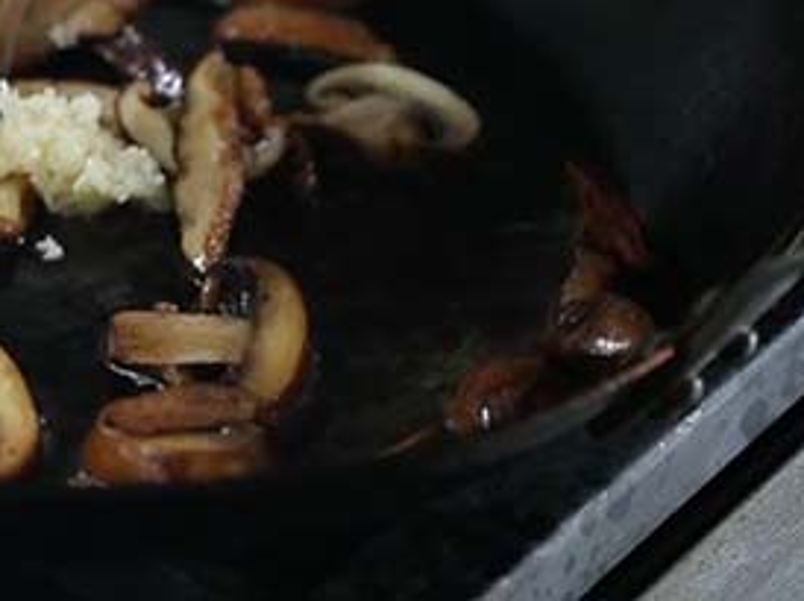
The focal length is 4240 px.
**distance from camera to the minced garlic? Answer in a sentence.**
In camera coordinates, the minced garlic has a depth of 87.9 cm.

**What's the as-the-crow-flies distance from the minced garlic @ <48, 153> to the browned mushroom slice @ <209, 162>? Answer in a sentence.**
Taking depth into account, the minced garlic @ <48, 153> and the browned mushroom slice @ <209, 162> are 3.3 cm apart.

